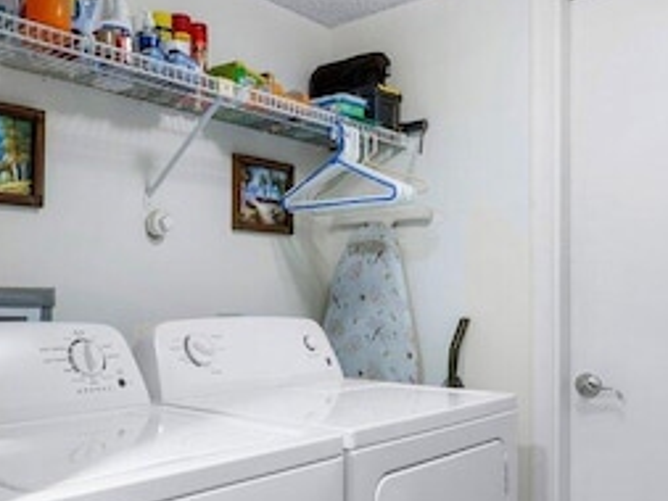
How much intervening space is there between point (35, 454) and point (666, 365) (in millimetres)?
1839

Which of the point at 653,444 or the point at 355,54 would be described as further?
the point at 355,54

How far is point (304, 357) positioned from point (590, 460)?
3.11ft

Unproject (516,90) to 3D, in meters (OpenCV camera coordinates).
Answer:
(0.55, -0.49, 2.51)

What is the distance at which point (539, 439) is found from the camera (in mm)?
2350

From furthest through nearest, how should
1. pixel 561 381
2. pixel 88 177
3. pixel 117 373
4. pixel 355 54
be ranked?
pixel 355 54, pixel 561 381, pixel 88 177, pixel 117 373

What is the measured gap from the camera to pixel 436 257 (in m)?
2.63

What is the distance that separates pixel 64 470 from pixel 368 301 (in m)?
1.66

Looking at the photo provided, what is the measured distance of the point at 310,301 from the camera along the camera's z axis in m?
2.75

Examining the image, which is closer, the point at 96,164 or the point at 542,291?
the point at 96,164

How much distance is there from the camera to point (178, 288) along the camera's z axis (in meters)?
2.22

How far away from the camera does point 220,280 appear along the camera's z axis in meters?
2.37

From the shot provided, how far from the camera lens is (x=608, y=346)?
2.37 meters

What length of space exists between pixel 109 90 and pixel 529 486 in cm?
174

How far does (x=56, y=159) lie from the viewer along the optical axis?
1.93 m

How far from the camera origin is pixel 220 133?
2.39 metres

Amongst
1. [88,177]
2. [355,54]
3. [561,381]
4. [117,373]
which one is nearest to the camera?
[117,373]

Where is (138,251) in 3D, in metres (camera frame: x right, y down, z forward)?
(-0.58, 0.01, 2.12)

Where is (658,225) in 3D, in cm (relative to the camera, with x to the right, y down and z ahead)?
(92, -6, 232)

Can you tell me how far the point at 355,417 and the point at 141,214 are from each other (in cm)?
97

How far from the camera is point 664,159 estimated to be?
7.61ft

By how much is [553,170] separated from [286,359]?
1011 millimetres

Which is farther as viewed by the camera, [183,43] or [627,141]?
[627,141]
